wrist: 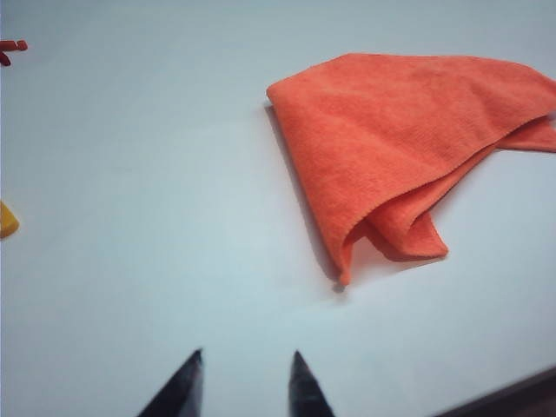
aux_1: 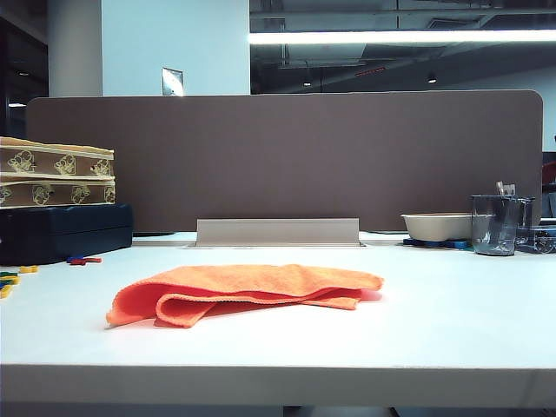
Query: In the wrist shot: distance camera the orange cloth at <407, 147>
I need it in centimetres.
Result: 25
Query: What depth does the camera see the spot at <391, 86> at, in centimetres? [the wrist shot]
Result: 30
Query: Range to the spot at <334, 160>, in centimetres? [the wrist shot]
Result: 22
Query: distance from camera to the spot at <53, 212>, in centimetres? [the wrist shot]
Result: 23
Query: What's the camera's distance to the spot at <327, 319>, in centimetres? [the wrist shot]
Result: 19
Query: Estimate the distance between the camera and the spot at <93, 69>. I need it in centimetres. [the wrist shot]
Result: 34
